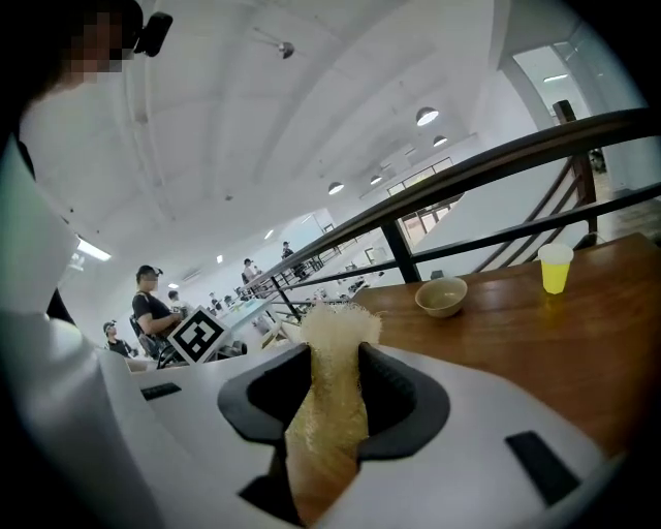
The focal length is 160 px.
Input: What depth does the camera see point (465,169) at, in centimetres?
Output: 29.8
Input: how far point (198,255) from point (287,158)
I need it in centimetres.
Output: 372.1
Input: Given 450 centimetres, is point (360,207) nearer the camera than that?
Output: nope
